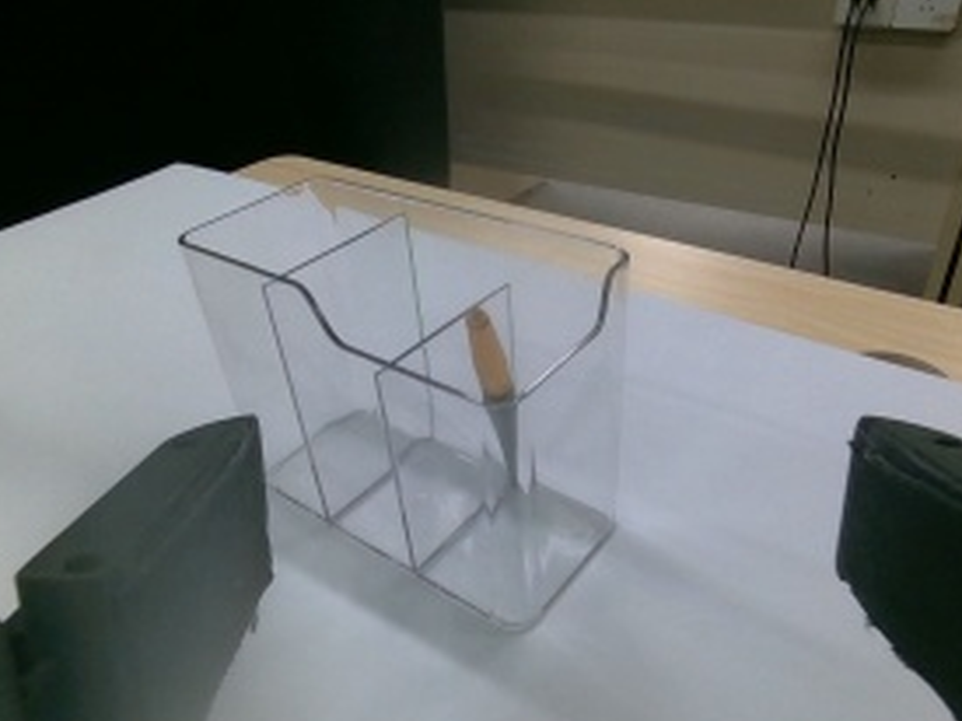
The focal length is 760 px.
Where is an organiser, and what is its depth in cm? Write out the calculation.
Location: (421, 313)
Opposite edges: (220, 358), (616, 447)
Apparent span = sqrt((616 - 220)^2 + (447 - 358)^2) = 406 px
Real span ≈ 13.2 cm
Depth = focal length * real span / apparent span = 760 * 13.2 / 406 = 24.7 cm
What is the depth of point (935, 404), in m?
0.29
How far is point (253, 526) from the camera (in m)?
0.09
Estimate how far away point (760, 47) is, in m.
1.29
